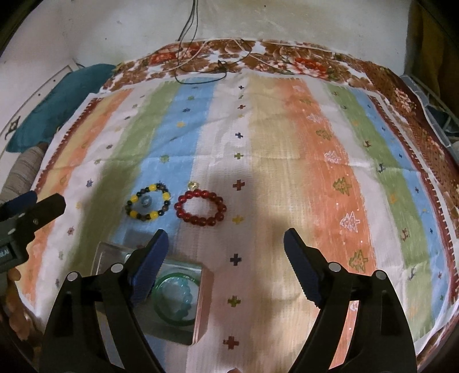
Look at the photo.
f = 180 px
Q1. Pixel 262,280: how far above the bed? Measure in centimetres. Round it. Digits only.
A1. 0

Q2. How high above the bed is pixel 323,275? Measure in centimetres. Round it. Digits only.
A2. 15

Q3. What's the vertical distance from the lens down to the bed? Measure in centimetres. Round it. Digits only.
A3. 23

